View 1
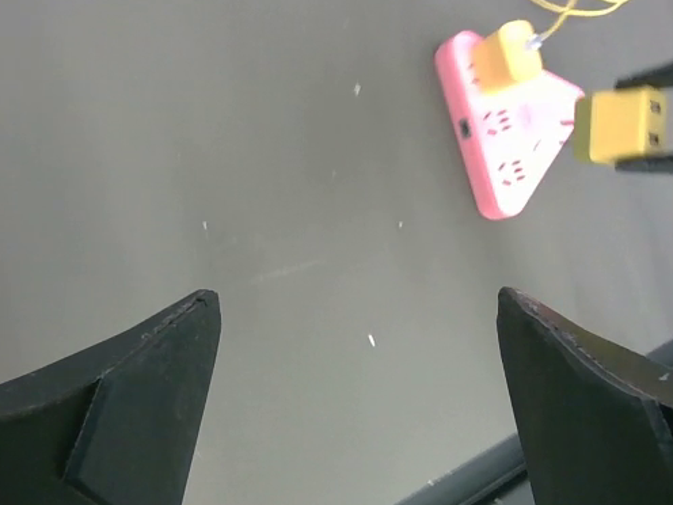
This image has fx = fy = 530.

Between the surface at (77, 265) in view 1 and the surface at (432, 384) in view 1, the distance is 260 mm.
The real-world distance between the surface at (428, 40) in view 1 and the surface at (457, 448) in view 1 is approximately 329 mm.
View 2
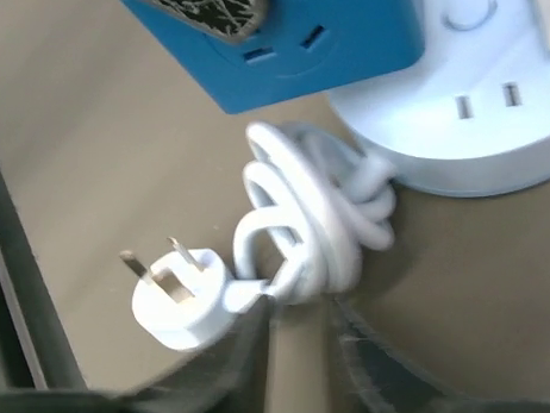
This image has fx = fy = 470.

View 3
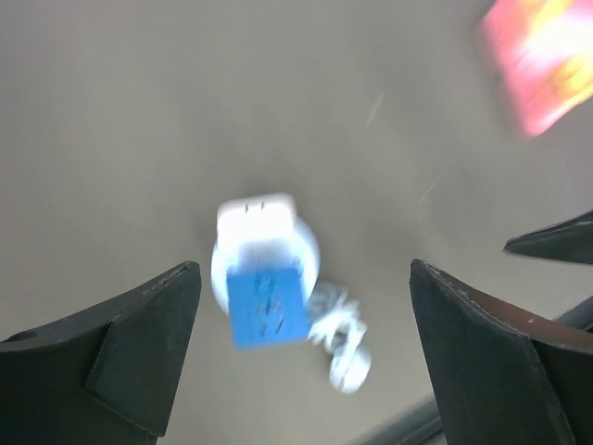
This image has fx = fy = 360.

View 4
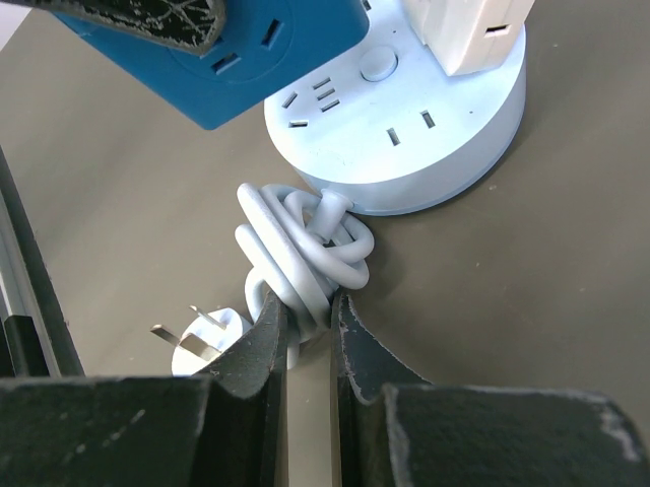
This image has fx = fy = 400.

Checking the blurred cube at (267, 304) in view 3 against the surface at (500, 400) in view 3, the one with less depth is the surface at (500, 400) in view 3.
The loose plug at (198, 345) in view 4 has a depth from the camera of 162 mm.
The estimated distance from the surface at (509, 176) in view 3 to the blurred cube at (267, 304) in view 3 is 318 mm.
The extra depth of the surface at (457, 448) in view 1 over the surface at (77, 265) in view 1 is 113 mm.
